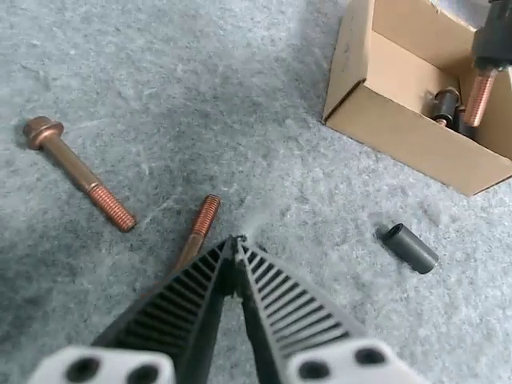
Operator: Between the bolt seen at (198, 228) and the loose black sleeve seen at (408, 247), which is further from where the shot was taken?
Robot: the loose black sleeve
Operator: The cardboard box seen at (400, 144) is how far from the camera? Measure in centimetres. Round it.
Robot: 28 cm
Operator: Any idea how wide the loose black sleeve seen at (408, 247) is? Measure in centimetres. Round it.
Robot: 2 cm
